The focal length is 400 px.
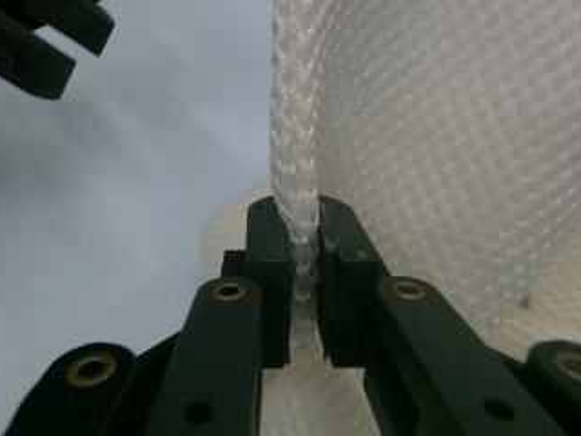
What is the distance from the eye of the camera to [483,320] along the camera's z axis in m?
0.14

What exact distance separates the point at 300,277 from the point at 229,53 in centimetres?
28.8

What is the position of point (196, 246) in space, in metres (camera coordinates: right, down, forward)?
(-0.054, 0.016, 0.224)

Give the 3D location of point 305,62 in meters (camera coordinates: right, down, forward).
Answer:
(0.003, -0.034, 0.087)

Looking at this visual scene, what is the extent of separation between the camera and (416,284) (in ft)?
0.25

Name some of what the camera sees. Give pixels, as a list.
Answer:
- cream-white mesh fabric bag (471, 117)

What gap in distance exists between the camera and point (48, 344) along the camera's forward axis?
19.8 cm

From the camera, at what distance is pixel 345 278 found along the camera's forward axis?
0.256ft

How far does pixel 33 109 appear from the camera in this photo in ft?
1.04

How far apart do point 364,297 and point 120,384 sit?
0.05 meters

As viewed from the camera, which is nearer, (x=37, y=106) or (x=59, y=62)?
(x=59, y=62)

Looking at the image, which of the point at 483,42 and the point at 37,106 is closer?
the point at 483,42

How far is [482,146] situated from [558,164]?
2.1 centimetres

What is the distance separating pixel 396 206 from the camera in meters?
0.13

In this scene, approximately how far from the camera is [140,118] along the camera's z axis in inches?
11.64

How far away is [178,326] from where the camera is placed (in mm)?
197

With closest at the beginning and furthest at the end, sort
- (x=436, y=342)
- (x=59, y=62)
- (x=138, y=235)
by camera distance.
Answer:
(x=436, y=342) → (x=59, y=62) → (x=138, y=235)

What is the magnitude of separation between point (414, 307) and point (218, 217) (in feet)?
0.57
